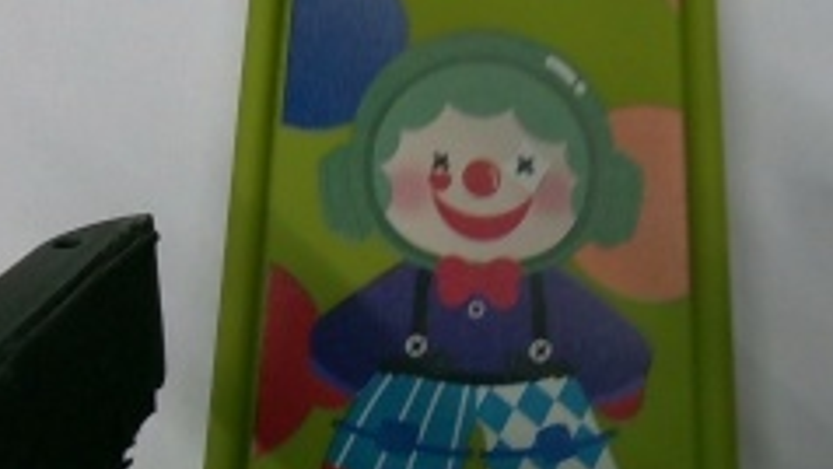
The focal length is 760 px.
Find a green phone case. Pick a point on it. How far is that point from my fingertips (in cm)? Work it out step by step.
Where the fingertips would meet: at (486, 236), depth ≈ 11.2 cm
Green phone case: at (470, 453), depth ≈ 10.6 cm
Forward = object depth − fingertip depth = 10.6 − 11.2 = -0.6 cm
Right of the fingertips ≈ -0.3 cm
Down from the fingertips ≈ 3.0 cm
Straight-line distance = √(forward² + right² + down²) = √((-0.6)² + (-0.3)² + 3.0²) = 3.1 cm
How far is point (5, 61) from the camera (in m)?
0.133
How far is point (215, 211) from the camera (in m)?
0.126
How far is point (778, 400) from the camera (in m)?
0.116
